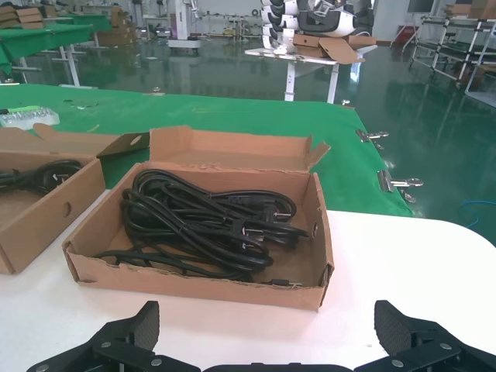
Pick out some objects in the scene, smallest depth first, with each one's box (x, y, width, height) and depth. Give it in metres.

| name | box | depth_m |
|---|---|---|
| open brown cardboard box | [64, 126, 270, 185] | 0.318 |
| open brown cardboard box | [0, 124, 150, 150] | 0.323 |
| white table | [0, 212, 496, 160] | 0.331 |
| black power cable | [95, 170, 213, 111] | 0.339 |
| black power cable | [0, 160, 81, 36] | 0.414 |
| silver metal clip | [377, 170, 47, 22] | 0.498 |
| green cloth | [0, 84, 412, 132] | 0.523 |
| silver metal clip | [356, 129, 33, 21] | 0.672 |
| clear plastic package | [0, 107, 60, 23] | 0.686 |
| open brown cardboard box | [293, 34, 84, 30] | 1.601 |
| white table | [245, 45, 132, 59] | 1.765 |
| green cloth | [0, 23, 91, 51] | 2.353 |
| metal shelf rack | [410, 16, 86, 72] | 3.848 |
| green cloth | [57, 14, 55, 18] | 4.783 |
| white table | [143, 16, 27, 25] | 5.412 |

